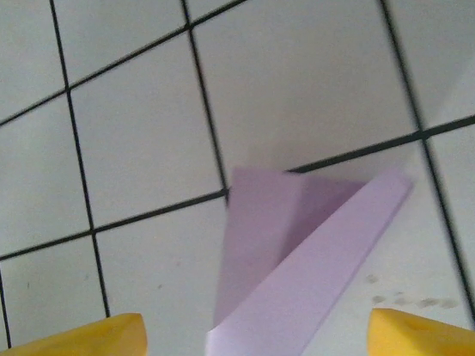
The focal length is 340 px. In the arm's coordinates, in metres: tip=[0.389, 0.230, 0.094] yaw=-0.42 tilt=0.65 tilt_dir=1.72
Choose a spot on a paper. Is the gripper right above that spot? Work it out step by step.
Paper: pixel (301, 233)
Where the gripper would land: (314, 285)
Gap right in the picture: about -0.006 m
Gap up in the picture: about 0.025 m
Picture right, in the arm's axes = (cos(yaw), sin(yaw)) = (cos(-0.42), sin(-0.42)) = (0.913, -0.408)
Picture up, in the arm's axes = (-sin(yaw), cos(yaw)) = (0.408, 0.913)
Move = gap right * picture right + gap up * picture up = -0.006 * (0.913, -0.408) + 0.025 * (0.408, 0.913) = (0.005, 0.025) m
New position = tip + move = (0.389, 0.230) + (0.005, 0.025) = (0.394, 0.255) m
Length of the move = sqrt(0.005^2 + 0.025^2) = 0.025 m
Lined up (within 0.02 m)? 0.025 >= 0.02, so no
